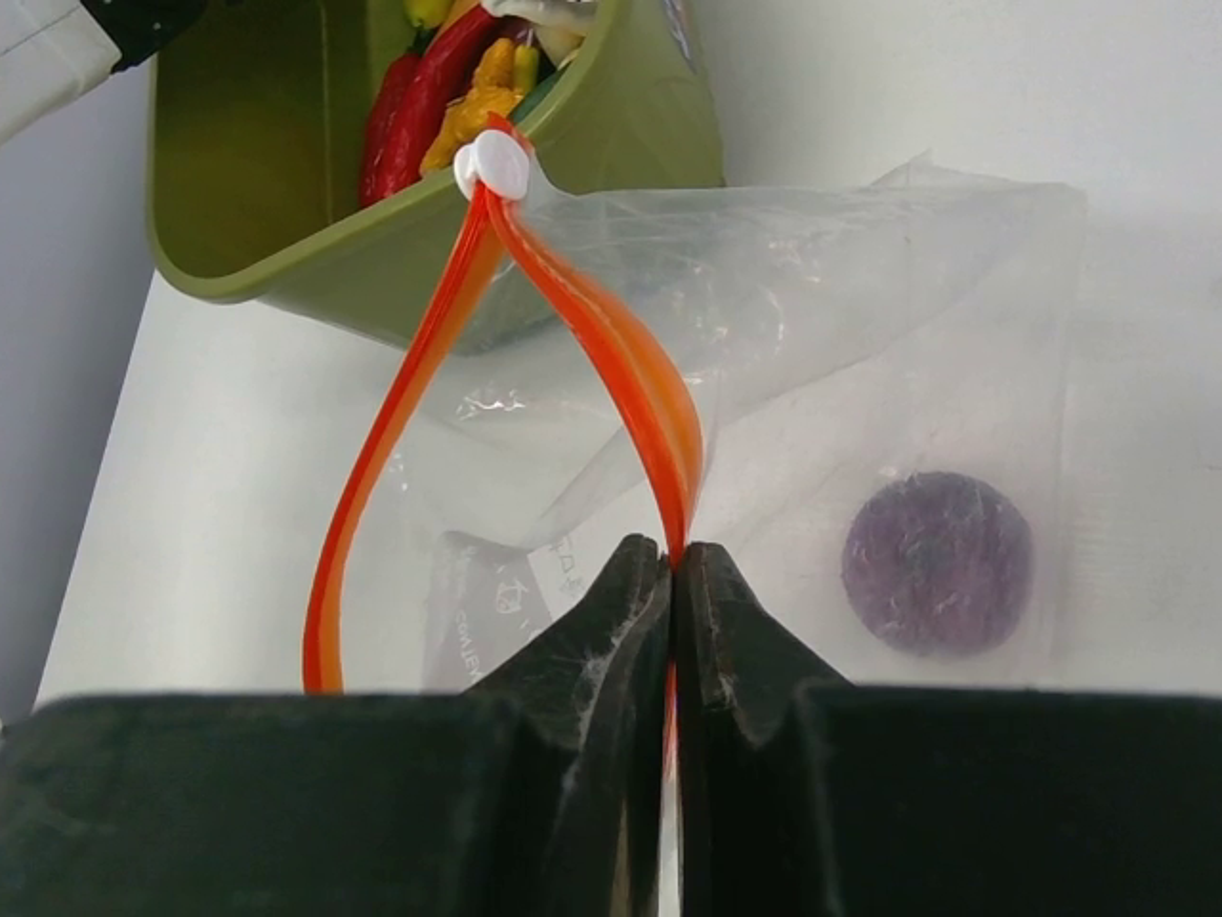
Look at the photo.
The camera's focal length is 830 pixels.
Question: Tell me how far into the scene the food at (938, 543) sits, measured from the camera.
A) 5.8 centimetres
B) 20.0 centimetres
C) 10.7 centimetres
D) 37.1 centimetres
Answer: D)

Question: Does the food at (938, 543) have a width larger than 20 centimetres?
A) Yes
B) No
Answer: B)

